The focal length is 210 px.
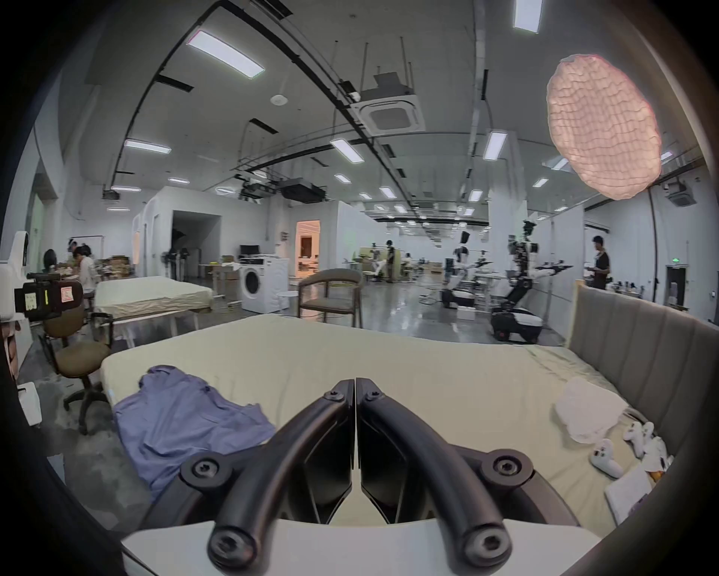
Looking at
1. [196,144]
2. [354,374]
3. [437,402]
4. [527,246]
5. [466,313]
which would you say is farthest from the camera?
[196,144]

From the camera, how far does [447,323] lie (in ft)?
10.10

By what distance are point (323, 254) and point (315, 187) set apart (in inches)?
98.58

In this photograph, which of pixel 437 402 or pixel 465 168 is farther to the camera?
pixel 465 168

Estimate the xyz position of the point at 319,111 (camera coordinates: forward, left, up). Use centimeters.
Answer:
(466.3, 115.8, 508.5)

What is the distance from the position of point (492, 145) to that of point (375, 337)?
4581 millimetres

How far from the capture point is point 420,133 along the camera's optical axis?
5482 mm

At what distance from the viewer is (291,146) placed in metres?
6.34

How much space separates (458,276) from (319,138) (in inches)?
235.50

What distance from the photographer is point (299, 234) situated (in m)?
8.27

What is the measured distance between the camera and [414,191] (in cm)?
834.0

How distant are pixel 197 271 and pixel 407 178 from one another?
9532mm

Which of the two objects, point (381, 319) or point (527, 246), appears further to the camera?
point (381, 319)

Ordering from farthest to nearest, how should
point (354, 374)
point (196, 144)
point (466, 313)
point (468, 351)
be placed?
point (196, 144) > point (466, 313) > point (468, 351) > point (354, 374)

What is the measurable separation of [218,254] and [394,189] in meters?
7.11

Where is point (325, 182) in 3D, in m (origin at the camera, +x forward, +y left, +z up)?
(8.560, 1.511, 4.679)

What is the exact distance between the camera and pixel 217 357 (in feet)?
2.35

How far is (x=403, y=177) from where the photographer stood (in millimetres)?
8267

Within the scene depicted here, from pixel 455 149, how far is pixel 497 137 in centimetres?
374.4

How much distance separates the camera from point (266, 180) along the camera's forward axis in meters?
6.75

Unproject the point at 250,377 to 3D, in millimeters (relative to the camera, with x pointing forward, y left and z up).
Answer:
(615, 367, -299)

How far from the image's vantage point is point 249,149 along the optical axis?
643.8 cm

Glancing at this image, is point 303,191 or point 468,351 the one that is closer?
point 468,351
